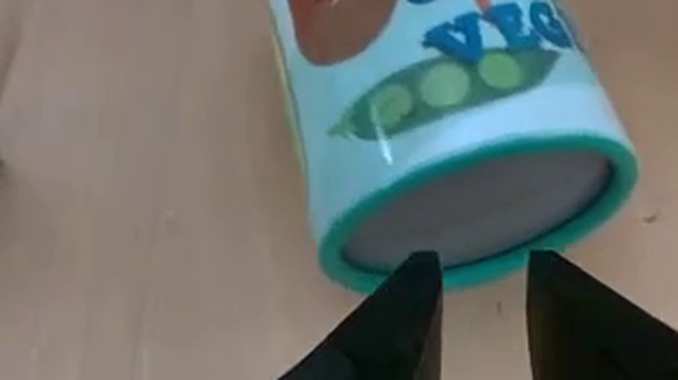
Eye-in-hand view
Is the spot at (620, 320) less than 20 cm from the camera?
yes
If I'm looking through this camera, how far away is the spot at (137, 289)?
about 16.6 cm
How far does the spot at (103, 48) lie from the point of view of this shot?
about 20.0 cm
For the log: distance between the spot at (379, 268) and the spot at (137, 289)?
about 6.0 cm
Compute the depth of the spot at (379, 268) in camera coordinates.
about 13.7 cm
I need to know: is the spot at (407, 287) nearer the camera than the spot at (390, 200) is?
yes
What is the true 3D distance from the spot at (407, 287) to the spot at (42, 18)?
about 16.1 cm
Where along the depth axis is the spot at (42, 18), counting from the camera?
about 20.6 cm
